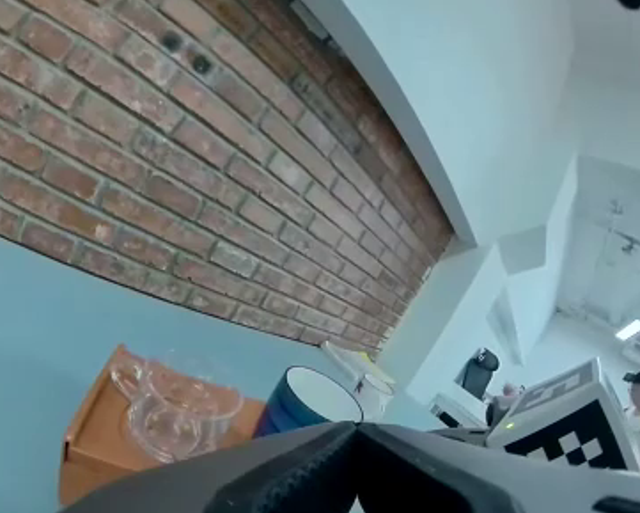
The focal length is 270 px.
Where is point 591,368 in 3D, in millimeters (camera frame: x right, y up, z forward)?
(153, -58, 98)

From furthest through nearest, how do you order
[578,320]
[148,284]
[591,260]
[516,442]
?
[578,320] > [591,260] > [148,284] > [516,442]

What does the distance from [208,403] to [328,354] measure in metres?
0.637

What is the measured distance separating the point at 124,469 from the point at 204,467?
0.406 feet

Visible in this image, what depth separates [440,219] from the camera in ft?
3.309

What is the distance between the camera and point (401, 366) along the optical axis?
988 millimetres

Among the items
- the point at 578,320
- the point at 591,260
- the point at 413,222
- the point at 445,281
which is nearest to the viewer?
the point at 413,222

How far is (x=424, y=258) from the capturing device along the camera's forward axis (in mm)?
1034

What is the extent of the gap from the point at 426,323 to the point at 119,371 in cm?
103.0

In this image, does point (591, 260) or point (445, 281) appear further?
point (591, 260)

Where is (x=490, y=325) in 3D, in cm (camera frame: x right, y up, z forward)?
(148.4, -57.5, 200.1)

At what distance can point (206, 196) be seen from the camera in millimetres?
529

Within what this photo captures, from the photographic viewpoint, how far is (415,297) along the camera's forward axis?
42.71 inches

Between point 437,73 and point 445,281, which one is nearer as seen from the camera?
point 437,73

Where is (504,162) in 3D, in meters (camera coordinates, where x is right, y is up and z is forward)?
(0.697, 0.387, 0.885)

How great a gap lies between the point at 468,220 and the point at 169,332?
94.2 cm

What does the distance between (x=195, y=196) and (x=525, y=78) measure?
124.7 cm

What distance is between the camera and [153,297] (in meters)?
0.521

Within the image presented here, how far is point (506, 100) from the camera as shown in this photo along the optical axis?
2.535 ft

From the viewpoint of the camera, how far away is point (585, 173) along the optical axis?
966 millimetres

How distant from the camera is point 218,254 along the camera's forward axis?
0.580 metres

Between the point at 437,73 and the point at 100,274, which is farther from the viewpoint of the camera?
the point at 437,73

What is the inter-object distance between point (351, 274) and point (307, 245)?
20.2cm
